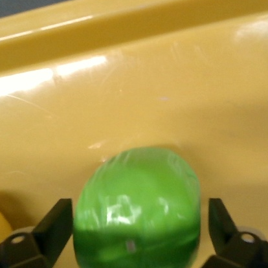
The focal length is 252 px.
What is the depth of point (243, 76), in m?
0.166
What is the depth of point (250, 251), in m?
0.099
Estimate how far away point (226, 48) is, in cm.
16.4
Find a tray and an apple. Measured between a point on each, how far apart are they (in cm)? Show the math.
Tray: pixel (136, 22), depth ≈ 15.6 cm
Apple: pixel (135, 213), depth ≈ 11.4 cm
Gap across the image ≈ 10.3 cm
Depth gap = 15.6 - 11.4 = 4.2 cm
Straight-line distance = √(gap across the image² + depth gap²) = √(10.3² + 4.2²) = 11.1 cm
